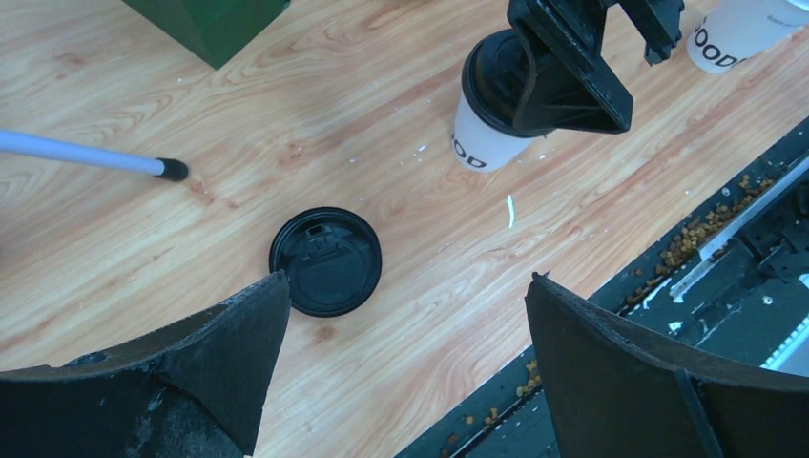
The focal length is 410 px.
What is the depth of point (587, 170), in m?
0.429
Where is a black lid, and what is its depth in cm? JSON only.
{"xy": [327, 252], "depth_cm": 35.3}
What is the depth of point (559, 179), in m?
0.421
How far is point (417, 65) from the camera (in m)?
0.434
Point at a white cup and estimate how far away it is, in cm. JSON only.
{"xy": [745, 24], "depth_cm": 42.0}
